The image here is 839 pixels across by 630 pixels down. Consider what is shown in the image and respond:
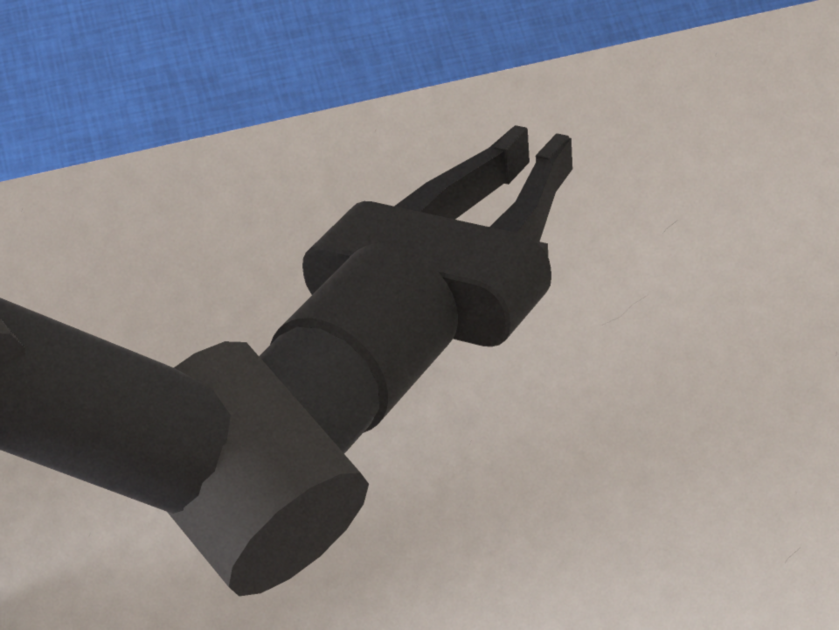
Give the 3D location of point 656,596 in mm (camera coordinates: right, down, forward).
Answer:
(129, 153, 1228)

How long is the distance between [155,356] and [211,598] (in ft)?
0.506

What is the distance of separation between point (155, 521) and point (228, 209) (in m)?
0.206

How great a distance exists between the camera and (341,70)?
2.405 metres

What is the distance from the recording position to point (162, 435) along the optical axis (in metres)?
0.930

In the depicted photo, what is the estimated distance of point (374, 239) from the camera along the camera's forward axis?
3.578 feet

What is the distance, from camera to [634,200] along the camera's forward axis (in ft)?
4.433

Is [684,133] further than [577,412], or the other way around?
[684,133]

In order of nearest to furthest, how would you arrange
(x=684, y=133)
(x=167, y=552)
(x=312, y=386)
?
(x=312, y=386) < (x=167, y=552) < (x=684, y=133)

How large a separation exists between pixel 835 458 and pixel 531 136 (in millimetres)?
273

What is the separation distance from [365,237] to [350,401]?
12.2 centimetres

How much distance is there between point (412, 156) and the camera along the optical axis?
1.368 m

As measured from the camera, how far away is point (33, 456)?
36.37 inches

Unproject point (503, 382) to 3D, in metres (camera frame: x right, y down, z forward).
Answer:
(0.048, 0.039, 1.292)

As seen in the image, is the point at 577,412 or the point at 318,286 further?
the point at 577,412

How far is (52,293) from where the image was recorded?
1323 mm

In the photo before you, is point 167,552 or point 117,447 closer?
point 117,447

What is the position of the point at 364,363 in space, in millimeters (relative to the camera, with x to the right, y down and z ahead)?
(-24, 22, 1007)

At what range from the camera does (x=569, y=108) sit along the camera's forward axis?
54.50 inches

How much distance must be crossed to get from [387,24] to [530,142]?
1.087 m

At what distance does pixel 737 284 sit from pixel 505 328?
0.993 ft

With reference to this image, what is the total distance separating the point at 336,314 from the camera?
101.6cm

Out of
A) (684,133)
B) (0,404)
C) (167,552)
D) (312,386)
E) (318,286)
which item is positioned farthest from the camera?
(684,133)
